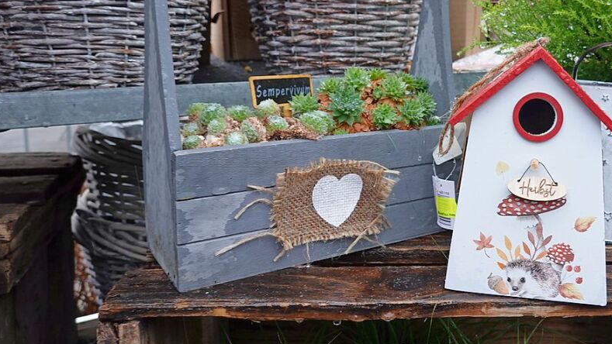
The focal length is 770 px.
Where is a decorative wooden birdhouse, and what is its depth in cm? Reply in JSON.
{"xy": [532, 187], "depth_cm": 68.1}
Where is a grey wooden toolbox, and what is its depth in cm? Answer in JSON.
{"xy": [229, 170], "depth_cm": 66.7}
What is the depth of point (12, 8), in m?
0.799
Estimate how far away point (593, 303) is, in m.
0.676
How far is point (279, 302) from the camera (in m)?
0.659
